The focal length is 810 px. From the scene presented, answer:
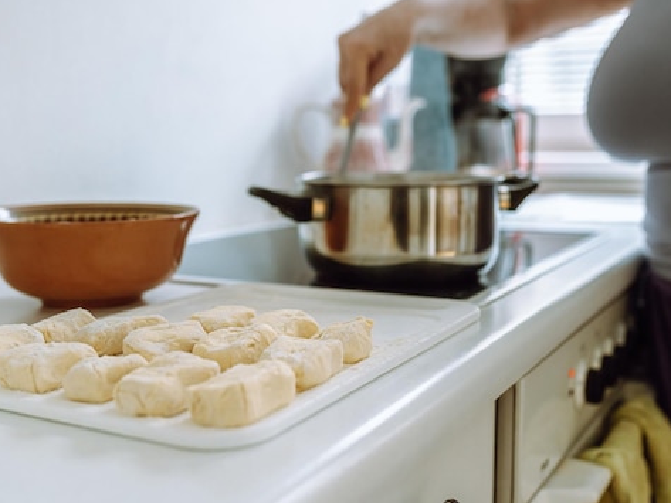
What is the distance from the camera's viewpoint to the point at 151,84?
3.46 ft

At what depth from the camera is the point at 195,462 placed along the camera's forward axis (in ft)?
1.22

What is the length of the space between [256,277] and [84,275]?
21cm

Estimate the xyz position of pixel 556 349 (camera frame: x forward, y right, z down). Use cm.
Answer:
(75, 21, 9)

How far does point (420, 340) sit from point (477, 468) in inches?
4.8

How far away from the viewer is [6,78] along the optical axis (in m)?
0.86

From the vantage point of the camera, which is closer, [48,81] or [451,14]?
[48,81]

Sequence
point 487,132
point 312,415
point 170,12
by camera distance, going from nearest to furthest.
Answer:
point 312,415, point 170,12, point 487,132

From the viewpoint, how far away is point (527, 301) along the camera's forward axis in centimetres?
71

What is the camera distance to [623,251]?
0.98 m

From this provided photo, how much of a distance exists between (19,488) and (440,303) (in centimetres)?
38

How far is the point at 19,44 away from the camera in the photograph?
87 cm

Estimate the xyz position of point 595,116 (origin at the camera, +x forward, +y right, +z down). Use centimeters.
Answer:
(93, 30, -16)

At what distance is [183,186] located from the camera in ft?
3.69

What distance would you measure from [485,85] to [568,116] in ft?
1.81

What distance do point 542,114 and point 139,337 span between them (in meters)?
1.84

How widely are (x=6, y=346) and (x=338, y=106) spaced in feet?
3.02

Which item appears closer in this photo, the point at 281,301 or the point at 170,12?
the point at 281,301

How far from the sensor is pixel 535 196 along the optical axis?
1.81 m

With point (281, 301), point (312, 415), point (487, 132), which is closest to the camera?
point (312, 415)

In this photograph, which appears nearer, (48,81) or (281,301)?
(281,301)

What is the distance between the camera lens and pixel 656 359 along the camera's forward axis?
0.98 m

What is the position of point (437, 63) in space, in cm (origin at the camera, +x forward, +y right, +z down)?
(157, 20, -36)
